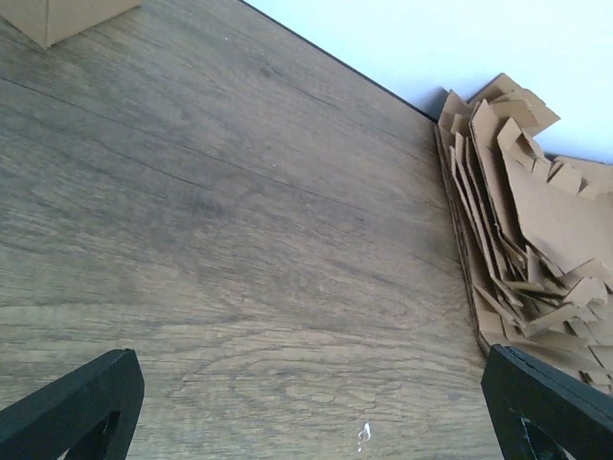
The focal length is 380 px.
1. Could a small leftward step, from the camera's view, help line the gripper up with the small white scuff at x=365, y=433?
no
2. If a crop mistakenly cut the part of the box at x=48, y=21 out of the photo, which half was removed, right or left?
left
